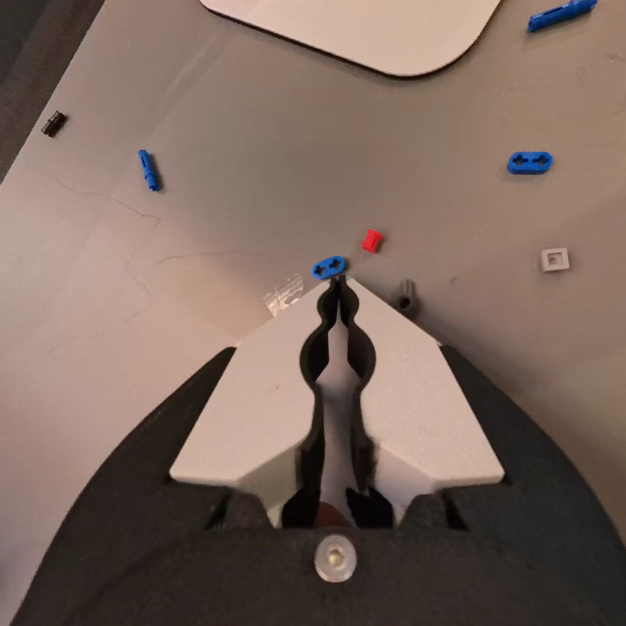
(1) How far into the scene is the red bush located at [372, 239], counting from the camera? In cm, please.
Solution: 14.5 cm
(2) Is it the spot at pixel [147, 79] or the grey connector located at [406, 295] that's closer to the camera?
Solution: The grey connector located at [406, 295]
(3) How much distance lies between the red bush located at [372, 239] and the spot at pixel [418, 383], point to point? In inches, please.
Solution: 3.1 in
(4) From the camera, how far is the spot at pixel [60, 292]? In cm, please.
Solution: 20.8 cm
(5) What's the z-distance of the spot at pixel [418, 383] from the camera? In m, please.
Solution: 0.082 m
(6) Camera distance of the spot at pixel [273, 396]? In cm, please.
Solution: 8.1 cm
